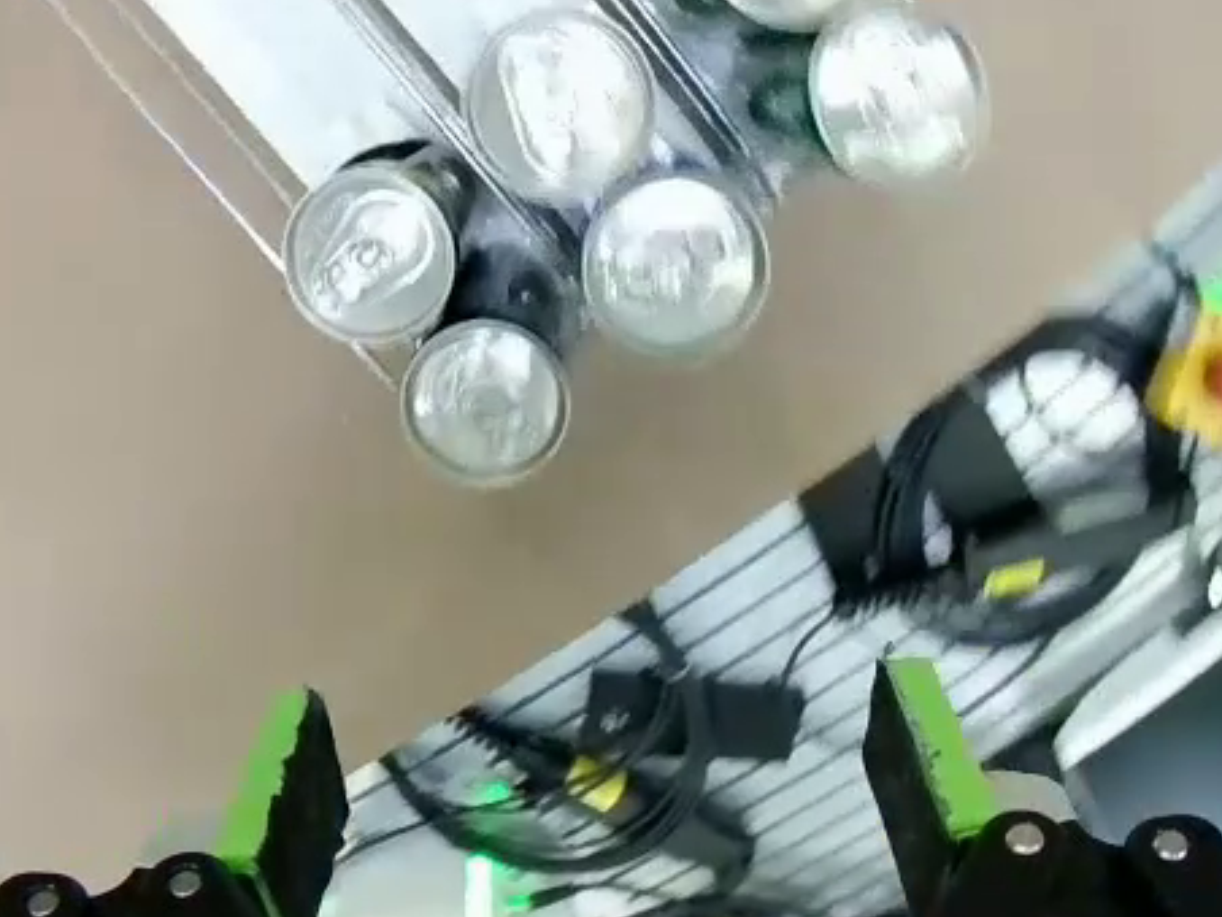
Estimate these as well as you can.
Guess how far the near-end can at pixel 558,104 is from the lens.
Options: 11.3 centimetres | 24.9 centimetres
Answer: 24.9 centimetres
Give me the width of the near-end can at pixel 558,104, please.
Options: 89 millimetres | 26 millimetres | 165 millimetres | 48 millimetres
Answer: 48 millimetres
